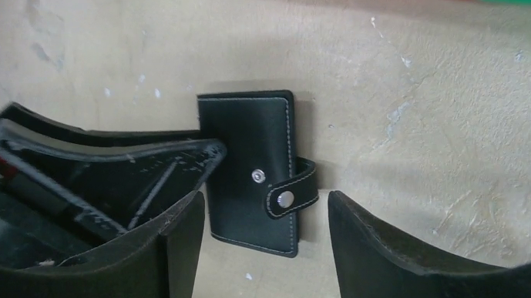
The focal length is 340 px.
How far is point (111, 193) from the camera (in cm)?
18.1
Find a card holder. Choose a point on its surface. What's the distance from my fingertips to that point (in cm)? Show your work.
Where the fingertips would meet: pixel (265, 196), depth ≈ 15.0 cm
Card holder: pixel (252, 128), depth ≈ 20.5 cm
Ahead = object depth - fingertip depth = 20.5 - 15.0 = 5.5 cm
Right of the fingertips ≈ -0.9 cm
Down from the fingertips ≈ -3.6 cm
Straight-line distance = √(ahead² + right² + down²) = √(5.5² + (-0.9)² + (-3.6)²) = 6.6 cm
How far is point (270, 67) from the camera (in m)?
0.209
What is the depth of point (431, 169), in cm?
17.1
